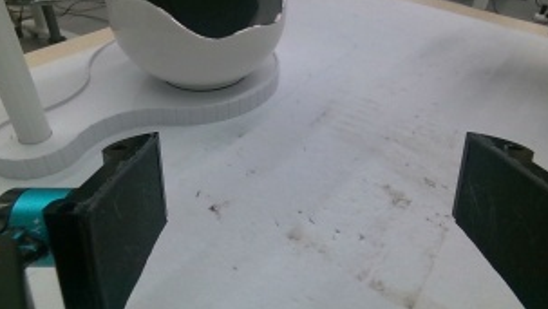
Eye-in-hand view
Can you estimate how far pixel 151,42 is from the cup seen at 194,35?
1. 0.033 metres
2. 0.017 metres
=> 1. 0.033 metres
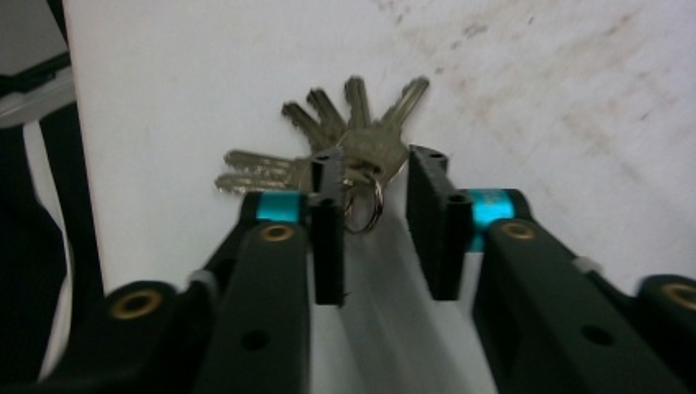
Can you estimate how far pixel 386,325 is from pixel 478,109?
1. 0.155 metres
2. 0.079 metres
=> 2. 0.079 metres
